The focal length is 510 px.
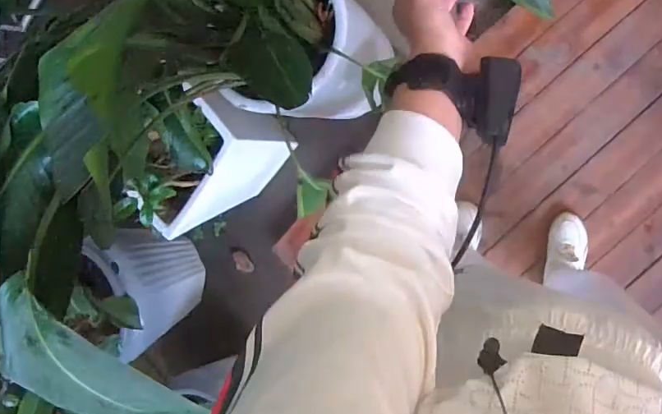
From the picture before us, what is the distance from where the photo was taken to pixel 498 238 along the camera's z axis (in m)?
1.27

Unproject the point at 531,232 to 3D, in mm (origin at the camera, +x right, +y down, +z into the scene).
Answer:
(519, 59, 1238)

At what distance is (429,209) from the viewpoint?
327 mm

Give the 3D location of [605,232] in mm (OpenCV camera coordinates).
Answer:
(703, 51, 1165)

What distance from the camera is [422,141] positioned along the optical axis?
0.34 m

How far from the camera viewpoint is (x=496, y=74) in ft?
1.22

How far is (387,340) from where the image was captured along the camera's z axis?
24.7cm

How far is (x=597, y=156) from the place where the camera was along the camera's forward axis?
3.811 ft

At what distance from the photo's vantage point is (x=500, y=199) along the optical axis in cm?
124.5

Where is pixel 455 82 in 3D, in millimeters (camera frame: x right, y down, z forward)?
(92, -98, 375)

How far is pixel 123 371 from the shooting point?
412 millimetres

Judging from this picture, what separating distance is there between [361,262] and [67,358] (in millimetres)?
295

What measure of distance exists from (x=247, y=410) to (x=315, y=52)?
0.77 m

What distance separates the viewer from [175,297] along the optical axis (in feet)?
4.81
